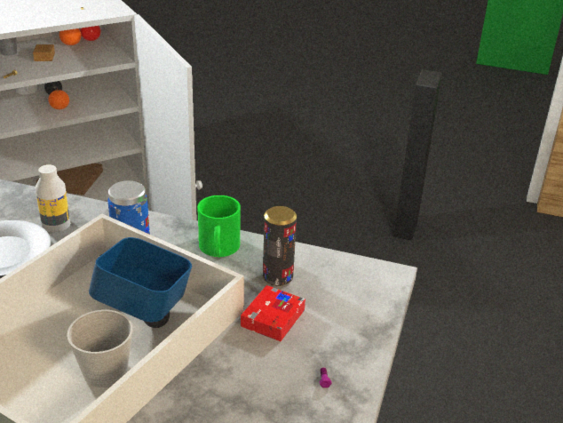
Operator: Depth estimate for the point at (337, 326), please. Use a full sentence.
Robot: Along the camera's viewing axis, the point at (337, 326) is 1.24 m out.
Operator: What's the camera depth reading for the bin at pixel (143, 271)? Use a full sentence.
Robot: The range from the camera to the bin at pixel (143, 271) is 1.26 m.
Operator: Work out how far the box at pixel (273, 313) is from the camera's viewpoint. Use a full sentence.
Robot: The distance from the camera to the box at pixel (273, 313) comes out to 1.22 m.
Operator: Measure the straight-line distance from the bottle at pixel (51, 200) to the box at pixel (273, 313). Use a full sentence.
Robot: A straight line from the bottle at pixel (51, 200) to the box at pixel (273, 313) would be 0.47 m long.
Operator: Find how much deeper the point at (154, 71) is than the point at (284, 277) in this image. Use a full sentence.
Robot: The front-to-back separation from the point at (284, 277) back to the point at (154, 71) is 1.00 m.
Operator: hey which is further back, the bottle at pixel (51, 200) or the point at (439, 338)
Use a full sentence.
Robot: Between the bottle at pixel (51, 200) and the point at (439, 338), the one lying at greater depth is the point at (439, 338).
